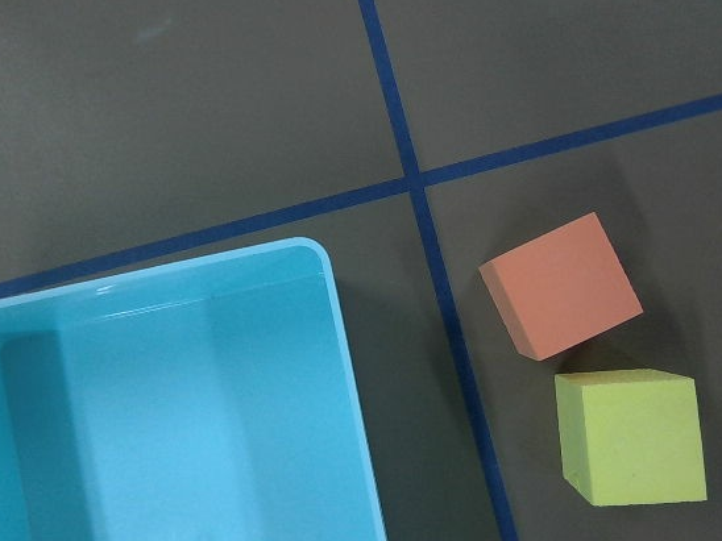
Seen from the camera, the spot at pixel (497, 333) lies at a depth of 0.384 m.
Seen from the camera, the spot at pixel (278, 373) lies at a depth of 0.389 m.
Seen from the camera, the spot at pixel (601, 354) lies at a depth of 0.379 m.
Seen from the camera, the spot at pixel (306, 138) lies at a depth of 0.400 m.
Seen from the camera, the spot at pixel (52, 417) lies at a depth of 0.396 m.
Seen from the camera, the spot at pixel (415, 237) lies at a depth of 0.392 m.
